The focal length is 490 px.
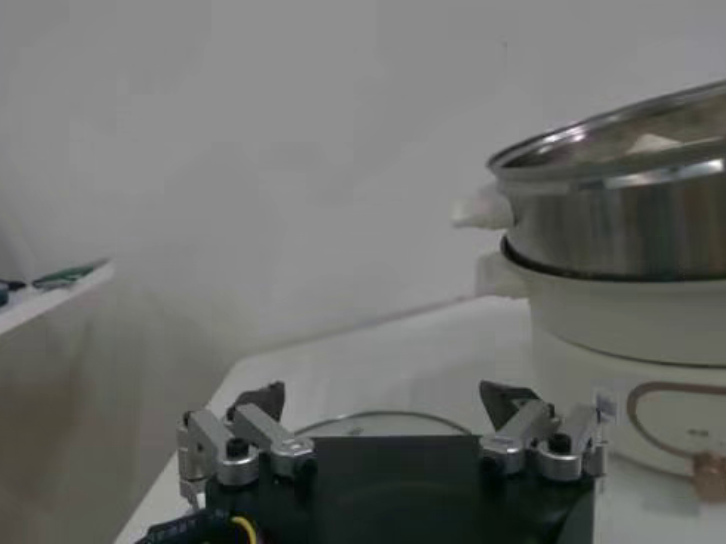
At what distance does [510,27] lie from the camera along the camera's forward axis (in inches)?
24.01

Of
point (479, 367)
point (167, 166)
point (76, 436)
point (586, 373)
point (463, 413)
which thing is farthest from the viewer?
point (76, 436)

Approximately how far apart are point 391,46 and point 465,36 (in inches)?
3.71

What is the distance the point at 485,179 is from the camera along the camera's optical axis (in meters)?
0.669

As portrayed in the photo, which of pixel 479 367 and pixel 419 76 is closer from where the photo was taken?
pixel 479 367

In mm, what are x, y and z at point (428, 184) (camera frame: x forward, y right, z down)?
(678, 90, -122)

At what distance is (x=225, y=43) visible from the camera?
0.647 meters

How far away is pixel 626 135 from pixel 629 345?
24.6 cm

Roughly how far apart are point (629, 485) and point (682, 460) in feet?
0.136

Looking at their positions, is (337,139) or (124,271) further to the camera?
(124,271)

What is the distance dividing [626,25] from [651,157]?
46.0 centimetres

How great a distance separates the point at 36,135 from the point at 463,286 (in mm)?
669

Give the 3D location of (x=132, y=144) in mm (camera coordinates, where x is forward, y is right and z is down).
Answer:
(698, -334, -185)

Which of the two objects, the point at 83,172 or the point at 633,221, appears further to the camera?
the point at 83,172

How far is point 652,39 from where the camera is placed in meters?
0.598

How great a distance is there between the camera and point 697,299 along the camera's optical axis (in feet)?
0.859

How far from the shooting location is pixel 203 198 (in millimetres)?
712

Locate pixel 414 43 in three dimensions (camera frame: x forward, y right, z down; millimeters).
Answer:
(626, 66, -294)

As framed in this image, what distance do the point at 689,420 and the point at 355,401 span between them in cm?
32.6

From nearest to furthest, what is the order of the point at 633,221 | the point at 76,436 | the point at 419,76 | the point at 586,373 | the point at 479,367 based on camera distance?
the point at 633,221 < the point at 586,373 < the point at 479,367 < the point at 419,76 < the point at 76,436

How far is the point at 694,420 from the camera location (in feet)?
0.936

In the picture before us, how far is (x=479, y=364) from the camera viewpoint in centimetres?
53.6

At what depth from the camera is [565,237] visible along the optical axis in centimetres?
30.7
